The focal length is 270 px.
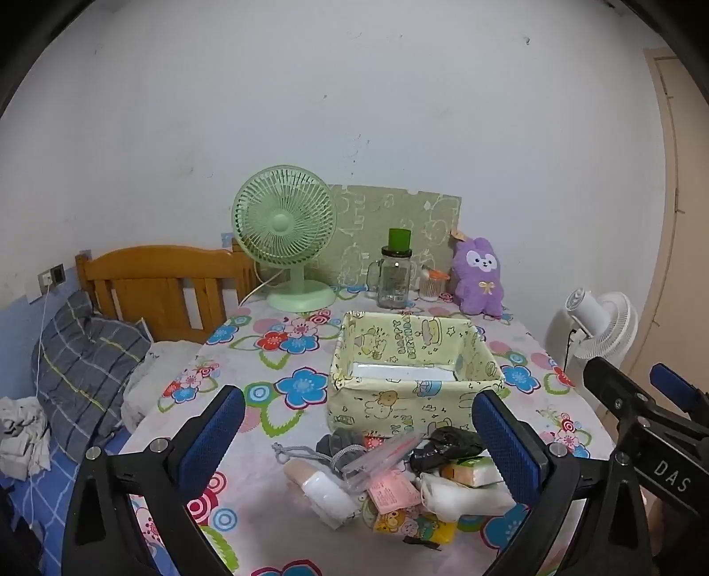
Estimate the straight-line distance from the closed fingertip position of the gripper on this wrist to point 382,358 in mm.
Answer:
295

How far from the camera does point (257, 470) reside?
0.25 metres

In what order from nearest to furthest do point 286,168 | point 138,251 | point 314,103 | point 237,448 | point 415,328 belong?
point 237,448 < point 415,328 < point 286,168 < point 314,103 < point 138,251

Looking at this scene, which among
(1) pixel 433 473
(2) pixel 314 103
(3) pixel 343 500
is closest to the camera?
(3) pixel 343 500

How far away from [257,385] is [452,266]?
563mm

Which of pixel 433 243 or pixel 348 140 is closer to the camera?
pixel 348 140

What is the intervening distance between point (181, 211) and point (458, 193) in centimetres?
82.1

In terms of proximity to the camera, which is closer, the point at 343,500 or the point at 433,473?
the point at 343,500

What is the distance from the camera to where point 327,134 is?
60.4 cm

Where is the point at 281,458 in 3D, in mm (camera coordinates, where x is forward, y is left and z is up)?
(270, 86, -169)

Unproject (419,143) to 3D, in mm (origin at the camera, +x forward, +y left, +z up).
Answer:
(608, -163, 436)

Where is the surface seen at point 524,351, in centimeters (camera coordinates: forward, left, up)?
(49.1, -35.1, -8.7)

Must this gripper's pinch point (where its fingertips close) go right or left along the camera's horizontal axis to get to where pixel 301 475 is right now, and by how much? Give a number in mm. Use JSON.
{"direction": "left", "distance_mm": 57}

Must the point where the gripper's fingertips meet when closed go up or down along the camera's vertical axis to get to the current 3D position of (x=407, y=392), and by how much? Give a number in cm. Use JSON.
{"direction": "down", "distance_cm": 4.9}

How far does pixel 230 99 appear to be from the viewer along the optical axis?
0.54 m

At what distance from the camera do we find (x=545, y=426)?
0.996ft

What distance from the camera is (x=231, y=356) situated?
43.7 centimetres

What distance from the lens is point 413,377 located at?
15.96 inches

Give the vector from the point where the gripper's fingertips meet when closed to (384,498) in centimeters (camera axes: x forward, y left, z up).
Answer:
(6.4, -2.3, -12.8)

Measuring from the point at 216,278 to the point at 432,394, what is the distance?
2.343 ft

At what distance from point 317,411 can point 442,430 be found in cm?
16.4

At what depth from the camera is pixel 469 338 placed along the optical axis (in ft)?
1.23

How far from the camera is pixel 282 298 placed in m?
0.63

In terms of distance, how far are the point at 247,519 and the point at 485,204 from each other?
0.83 metres

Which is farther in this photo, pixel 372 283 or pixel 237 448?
pixel 372 283

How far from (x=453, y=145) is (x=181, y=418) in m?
0.83

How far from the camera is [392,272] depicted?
0.62 m
